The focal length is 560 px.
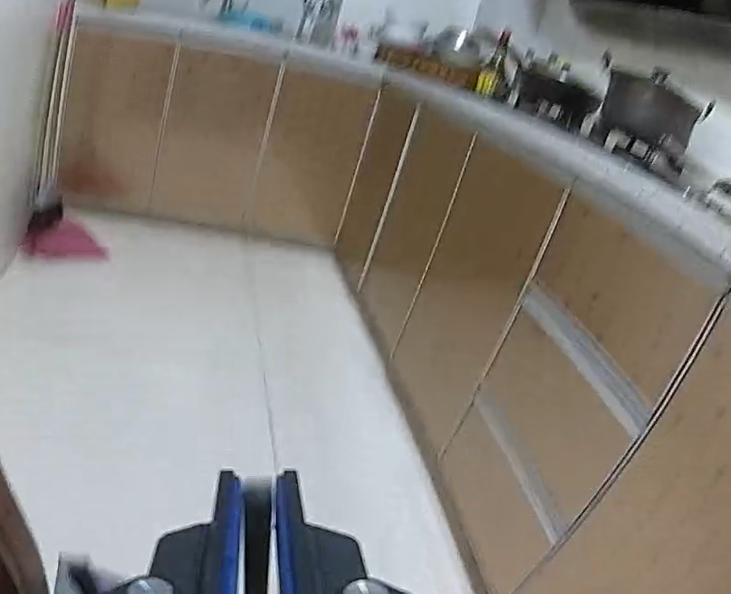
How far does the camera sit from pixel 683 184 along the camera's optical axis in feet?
3.649

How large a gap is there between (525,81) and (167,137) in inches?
50.03

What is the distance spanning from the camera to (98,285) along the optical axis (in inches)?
60.09

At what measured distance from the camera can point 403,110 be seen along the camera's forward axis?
1.796 meters

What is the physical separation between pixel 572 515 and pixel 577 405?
0.598ft

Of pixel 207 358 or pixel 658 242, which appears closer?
pixel 658 242

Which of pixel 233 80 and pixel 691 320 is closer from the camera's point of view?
pixel 691 320

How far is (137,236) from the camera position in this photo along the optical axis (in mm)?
1911

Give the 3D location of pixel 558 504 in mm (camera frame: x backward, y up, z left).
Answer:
(-846, -333, -335)

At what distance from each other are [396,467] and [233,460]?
0.418 meters

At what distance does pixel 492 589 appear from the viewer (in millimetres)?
914

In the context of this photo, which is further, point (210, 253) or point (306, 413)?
point (210, 253)

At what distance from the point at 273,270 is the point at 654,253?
149.3 centimetres

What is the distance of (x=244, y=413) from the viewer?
129.7 cm

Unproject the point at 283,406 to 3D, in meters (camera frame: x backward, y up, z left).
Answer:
(-1.382, -0.276, 0.206)

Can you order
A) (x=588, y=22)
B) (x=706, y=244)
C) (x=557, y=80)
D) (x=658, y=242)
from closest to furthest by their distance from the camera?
1. (x=706, y=244)
2. (x=658, y=242)
3. (x=557, y=80)
4. (x=588, y=22)

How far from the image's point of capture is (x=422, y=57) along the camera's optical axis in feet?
5.962

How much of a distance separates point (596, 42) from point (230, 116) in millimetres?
1340

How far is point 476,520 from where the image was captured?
3.420 feet

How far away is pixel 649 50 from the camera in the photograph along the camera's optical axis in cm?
139.7

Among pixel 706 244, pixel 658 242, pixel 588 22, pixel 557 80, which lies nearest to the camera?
pixel 706 244

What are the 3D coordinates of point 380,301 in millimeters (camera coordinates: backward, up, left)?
(-1829, -15, -51)

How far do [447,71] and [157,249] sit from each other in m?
1.187
